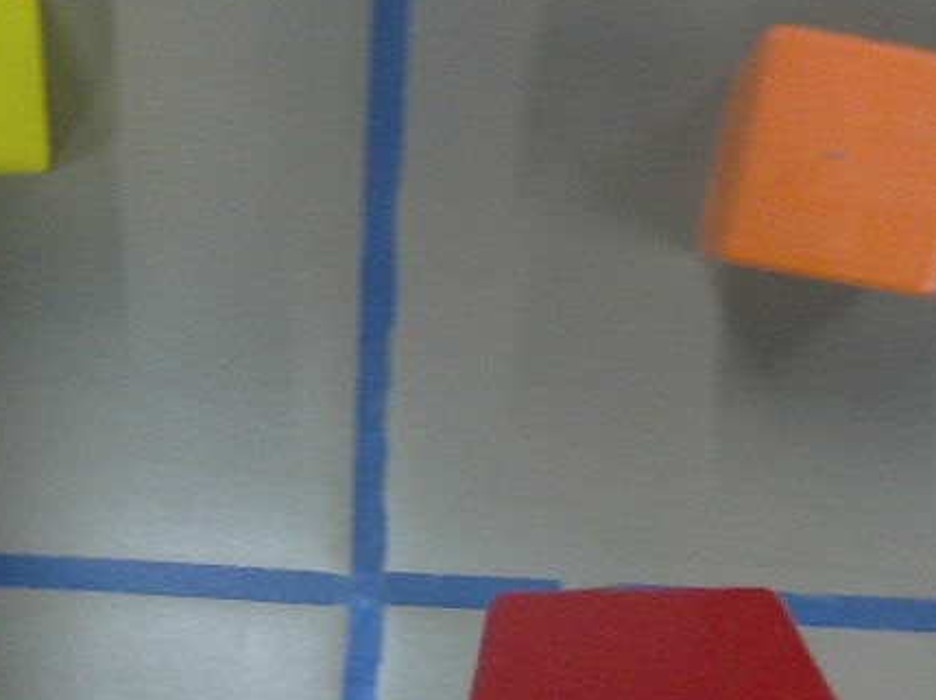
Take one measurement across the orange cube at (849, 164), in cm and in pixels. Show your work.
Physical span ≈ 5.0 cm
Edges: (826, 280), (874, 41)
Span in the image = √((874 − 826)² + (280 − 41)²) = 244 px
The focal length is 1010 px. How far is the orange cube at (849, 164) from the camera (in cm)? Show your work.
Distance from the camera = focal length × physical span ÷ span in the image = 1010 × 5.0 ÷ 244 = 20.7 cm
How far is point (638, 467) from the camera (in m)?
0.279
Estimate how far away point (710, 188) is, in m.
0.263
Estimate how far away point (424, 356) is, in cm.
27.3
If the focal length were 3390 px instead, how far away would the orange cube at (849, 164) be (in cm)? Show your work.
Distance from the camera = focal length × physical span ÷ span in the image = 3390 × 5.0 ÷ 244 = 69.5 cm
